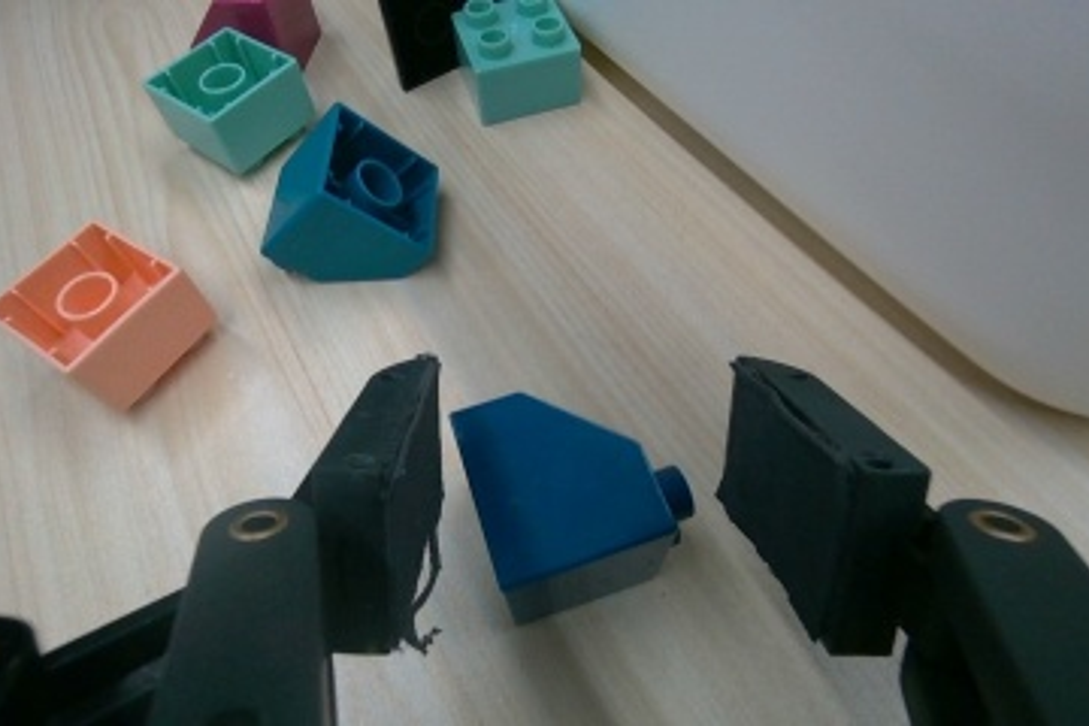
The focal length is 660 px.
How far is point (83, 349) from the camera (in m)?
0.146
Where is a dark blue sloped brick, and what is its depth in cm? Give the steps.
Location: (564, 503)
Opposite edges: (481, 519), (652, 467)
Size in the image = sqrt((652 - 481)**2 + (519 - 467)**2) = 179 px
Actual size ~ 2.8 cm
Depth = focal length * actual size / size in the image = 660 * 2.8 / 179 = 10.3 cm
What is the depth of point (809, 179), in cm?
15.0
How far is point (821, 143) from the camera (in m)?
0.141
